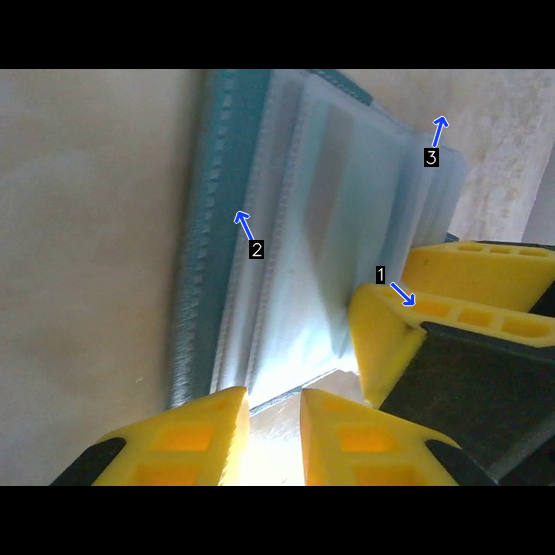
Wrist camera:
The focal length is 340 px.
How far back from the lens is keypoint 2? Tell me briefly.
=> Around 8.3 cm.
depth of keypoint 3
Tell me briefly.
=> Estimated at 16.4 cm.
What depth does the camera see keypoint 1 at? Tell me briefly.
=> Close to 10.6 cm.
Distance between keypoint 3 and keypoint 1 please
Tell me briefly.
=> My estimate is 11.0 cm.
